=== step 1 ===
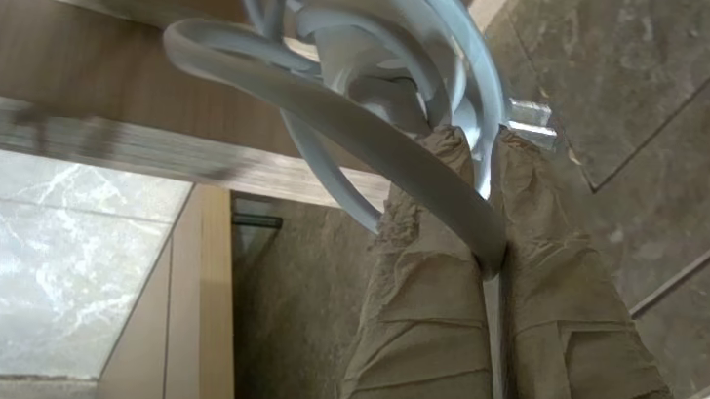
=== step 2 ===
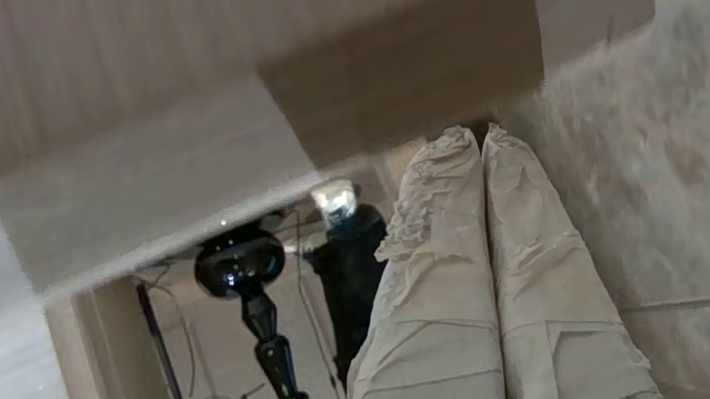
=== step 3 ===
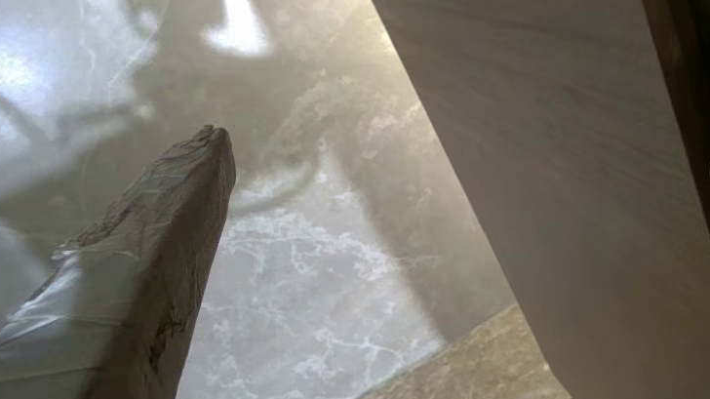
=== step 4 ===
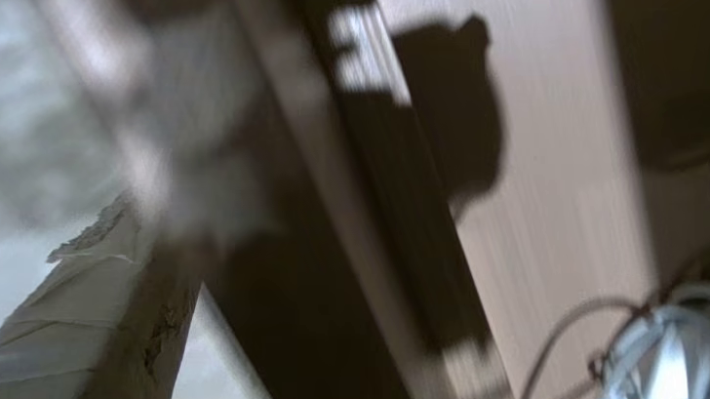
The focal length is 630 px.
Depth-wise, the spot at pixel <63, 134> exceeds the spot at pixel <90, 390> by 50.7 cm.
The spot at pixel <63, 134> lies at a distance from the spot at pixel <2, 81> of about 6.2 cm.
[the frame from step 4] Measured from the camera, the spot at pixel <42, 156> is 58.6 cm away.
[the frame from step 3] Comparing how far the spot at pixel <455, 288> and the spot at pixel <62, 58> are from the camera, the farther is the spot at pixel <455, 288>.
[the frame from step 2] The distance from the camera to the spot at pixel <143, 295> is 184.3 cm.
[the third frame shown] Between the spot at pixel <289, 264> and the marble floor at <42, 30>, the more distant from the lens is the spot at pixel <289, 264>.
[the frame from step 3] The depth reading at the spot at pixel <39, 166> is 57.8 cm.
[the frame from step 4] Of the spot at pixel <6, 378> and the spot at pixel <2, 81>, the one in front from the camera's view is the spot at pixel <6, 378>.
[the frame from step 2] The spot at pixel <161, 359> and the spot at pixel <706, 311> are 163.2 cm apart.
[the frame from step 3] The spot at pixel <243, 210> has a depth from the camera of 62.8 cm.
